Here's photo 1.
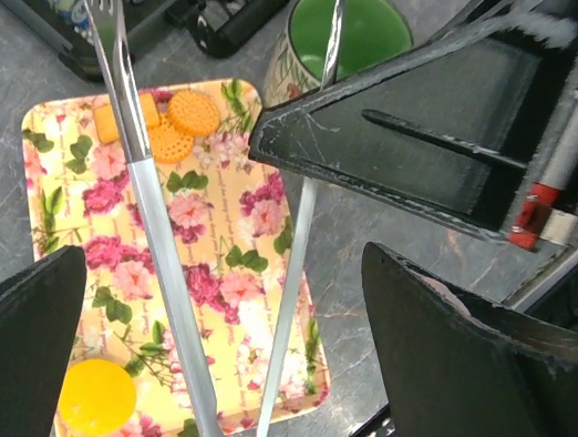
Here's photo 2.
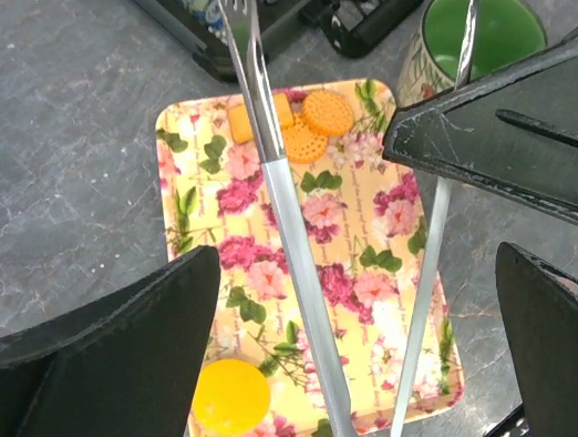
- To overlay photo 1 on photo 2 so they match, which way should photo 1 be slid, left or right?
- Right.
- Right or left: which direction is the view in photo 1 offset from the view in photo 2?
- Right.
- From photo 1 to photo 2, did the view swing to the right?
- No.
